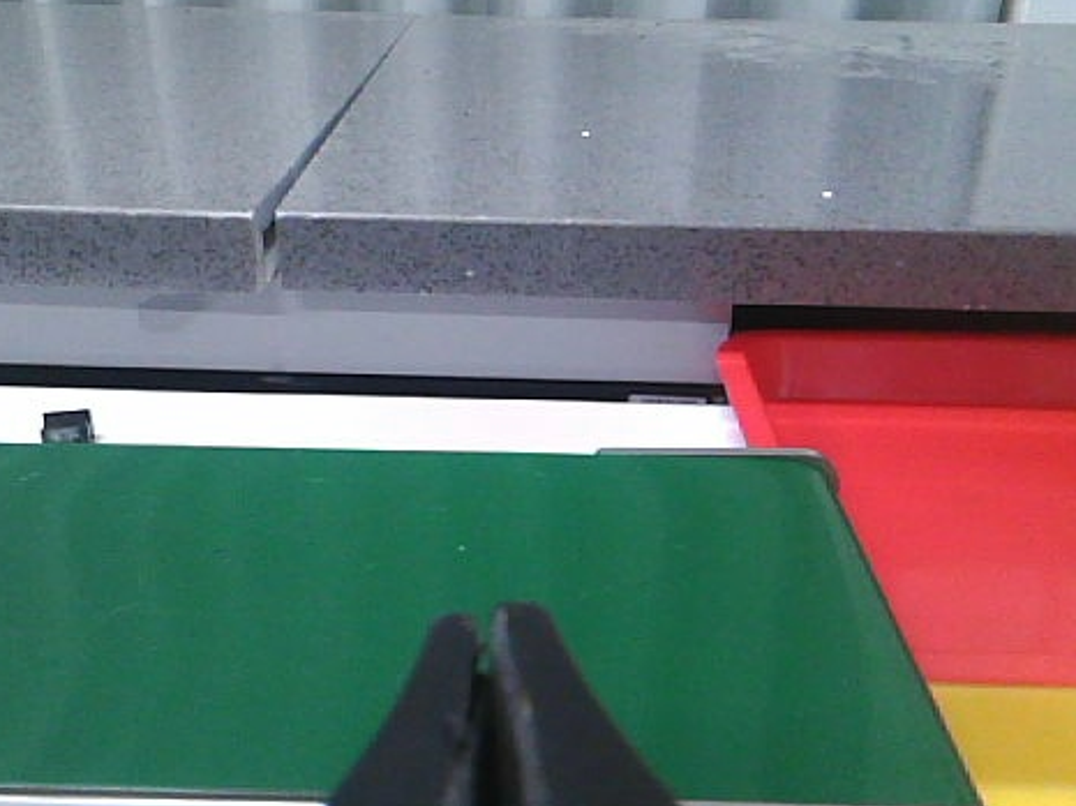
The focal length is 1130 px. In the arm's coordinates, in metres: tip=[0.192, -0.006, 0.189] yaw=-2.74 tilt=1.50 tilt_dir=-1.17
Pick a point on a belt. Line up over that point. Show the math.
Belt: at (282, 601)
Going straight down, the gripper lands: below the image
Offset right in the image ≈ -0.061 m
Offset up in the image ≈ 0.164 m
Image right, in the arm's axes = (cos(yaw), sin(yaw)) = (cos(-2.74), sin(-2.74)) = (-0.920, -0.391)
Image up, in the arm's axes = (-sin(yaw), cos(yaw)) = (0.391, -0.920)
Move = offset right × image right + offset up × image up = -0.061 × (-0.920, -0.391) + 0.164 × (0.391, -0.920) = (0.120, -0.127) m
New position = tip + move = (0.192, -0.006) + (0.120, -0.127) = (0.312, -0.133) m
Distance to move = √(0.120² + (-0.127)²) = 0.175 m
Already lined up (within 0.02 m)? 0.175 ≥ 0.02, so no
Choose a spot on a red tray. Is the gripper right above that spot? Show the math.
Red tray: at (996, 495)
Going straight down, the gripper lands: below the image
Offset right in the image ≈ 0.208 m
Offset up in the image ≈ 0.331 m
Image right, in the arm's axes = (cos(yaw), sin(yaw)) = (cos(-2.74), sin(-2.74)) = (-0.920, -0.391)
Image up, in the arm's axes = (-sin(yaw), cos(yaw)) = (0.391, -0.920)
Move = offset right × image right + offset up × image up = 0.208 × (-0.920, -0.391) + 0.331 × (0.391, -0.920) = (-0.062, -0.386) m
New position = tip + move = (0.192, -0.006) + (-0.062, -0.386) = (0.130, -0.392) m
Distance to move = √((-0.062)² + (-0.386)²) = 0.391 m
Lined up (within 0.02 m)? 0.391 ≥ 0.02, so no
